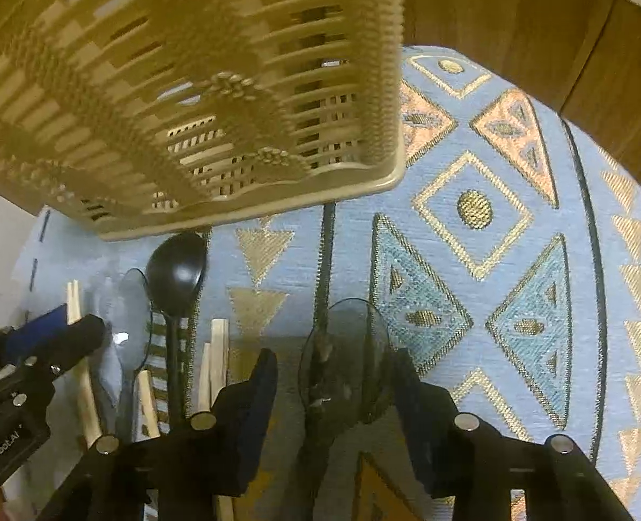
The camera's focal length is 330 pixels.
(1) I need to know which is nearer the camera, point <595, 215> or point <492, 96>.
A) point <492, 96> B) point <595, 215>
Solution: B
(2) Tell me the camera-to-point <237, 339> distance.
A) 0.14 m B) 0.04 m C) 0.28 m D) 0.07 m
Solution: A
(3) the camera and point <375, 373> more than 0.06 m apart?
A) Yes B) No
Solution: A
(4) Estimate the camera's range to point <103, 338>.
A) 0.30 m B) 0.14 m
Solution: B
